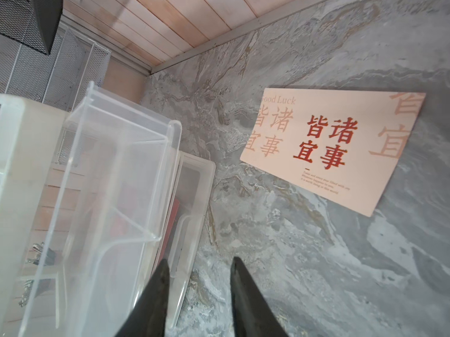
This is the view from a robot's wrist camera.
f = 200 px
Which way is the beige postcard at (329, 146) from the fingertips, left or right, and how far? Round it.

Around 12 centimeters to the right.

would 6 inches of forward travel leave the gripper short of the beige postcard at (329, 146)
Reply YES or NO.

NO

